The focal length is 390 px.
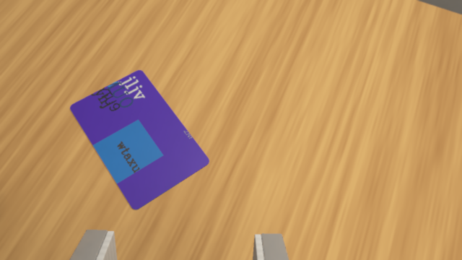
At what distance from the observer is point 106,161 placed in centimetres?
24.1

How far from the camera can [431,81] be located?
0.28 m

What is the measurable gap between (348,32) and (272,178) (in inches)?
5.32

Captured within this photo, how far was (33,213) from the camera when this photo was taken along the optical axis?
0.738ft

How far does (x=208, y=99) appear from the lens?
0.27 meters

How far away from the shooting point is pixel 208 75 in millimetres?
275

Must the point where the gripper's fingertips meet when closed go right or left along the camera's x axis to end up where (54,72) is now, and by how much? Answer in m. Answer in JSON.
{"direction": "left", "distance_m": 0.106}

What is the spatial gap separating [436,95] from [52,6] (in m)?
0.29

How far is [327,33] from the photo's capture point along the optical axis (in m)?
0.30

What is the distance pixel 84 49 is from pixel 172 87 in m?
0.07

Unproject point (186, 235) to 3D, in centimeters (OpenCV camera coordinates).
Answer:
(-2.5, 6.0, 22.3)

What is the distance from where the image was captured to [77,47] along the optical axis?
281 millimetres

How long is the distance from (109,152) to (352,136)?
155mm

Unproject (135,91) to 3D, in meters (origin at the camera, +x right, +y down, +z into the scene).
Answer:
(-0.064, -0.026, 0.265)

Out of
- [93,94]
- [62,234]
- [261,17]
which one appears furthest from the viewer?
[261,17]

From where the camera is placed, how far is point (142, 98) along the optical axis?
0.862 ft

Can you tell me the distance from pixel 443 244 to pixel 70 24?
28.8cm

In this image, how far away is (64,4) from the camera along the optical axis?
0.30 meters

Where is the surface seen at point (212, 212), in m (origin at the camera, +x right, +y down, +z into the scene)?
(-0.011, 0.048, 0.230)

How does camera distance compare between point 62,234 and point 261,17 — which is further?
point 261,17

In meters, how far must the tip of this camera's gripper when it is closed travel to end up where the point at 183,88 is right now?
0.16

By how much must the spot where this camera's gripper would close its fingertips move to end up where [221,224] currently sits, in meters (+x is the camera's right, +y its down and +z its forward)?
(0.009, 0.014, 0.100)

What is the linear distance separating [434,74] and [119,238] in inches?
9.45

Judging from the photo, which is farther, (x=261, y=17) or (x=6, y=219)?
(x=261, y=17)

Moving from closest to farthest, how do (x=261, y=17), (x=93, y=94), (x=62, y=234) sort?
(x=62, y=234), (x=93, y=94), (x=261, y=17)
